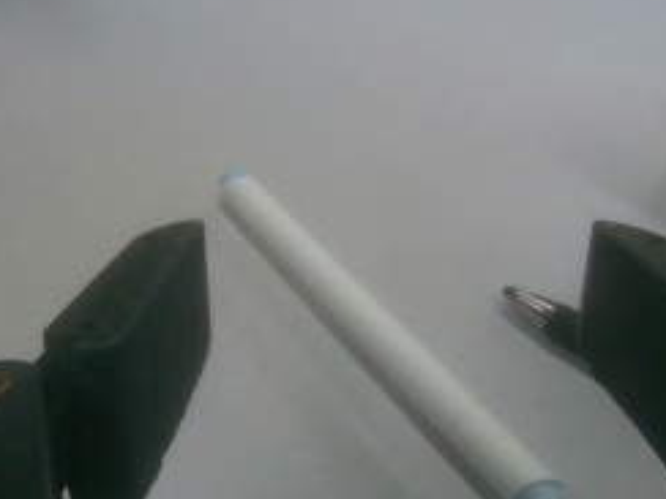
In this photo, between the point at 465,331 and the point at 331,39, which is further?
the point at 331,39

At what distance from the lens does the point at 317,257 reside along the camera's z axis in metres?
0.193

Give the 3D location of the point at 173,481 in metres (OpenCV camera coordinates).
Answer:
(-0.039, 0.057, 0.149)

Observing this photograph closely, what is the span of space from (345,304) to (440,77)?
0.485 ft

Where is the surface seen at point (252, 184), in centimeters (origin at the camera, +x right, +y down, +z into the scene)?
(-2.9, -2.4, 21.6)

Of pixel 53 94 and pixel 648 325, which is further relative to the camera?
pixel 53 94

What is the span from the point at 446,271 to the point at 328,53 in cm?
15.0

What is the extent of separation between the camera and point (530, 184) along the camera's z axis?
22.9cm

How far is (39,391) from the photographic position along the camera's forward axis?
6.4 centimetres

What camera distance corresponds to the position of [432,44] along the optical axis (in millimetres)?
303

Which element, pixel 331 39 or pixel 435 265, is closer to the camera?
pixel 435 265

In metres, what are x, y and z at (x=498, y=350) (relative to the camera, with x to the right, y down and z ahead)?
(0.050, 0.030, 0.179)

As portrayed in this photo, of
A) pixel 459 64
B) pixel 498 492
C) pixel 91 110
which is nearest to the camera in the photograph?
pixel 498 492

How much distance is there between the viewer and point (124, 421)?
6.8cm

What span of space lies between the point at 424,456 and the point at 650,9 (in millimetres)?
317

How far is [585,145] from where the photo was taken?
0.805ft

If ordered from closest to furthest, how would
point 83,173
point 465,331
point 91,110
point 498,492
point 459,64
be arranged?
point 498,492 → point 465,331 → point 83,173 → point 91,110 → point 459,64

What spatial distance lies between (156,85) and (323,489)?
201 mm

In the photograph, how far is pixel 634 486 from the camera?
0.492ft

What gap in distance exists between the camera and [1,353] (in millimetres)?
173

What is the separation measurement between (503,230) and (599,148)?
0.228 feet

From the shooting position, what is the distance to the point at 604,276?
0.092 m

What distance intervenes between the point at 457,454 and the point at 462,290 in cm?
5.6
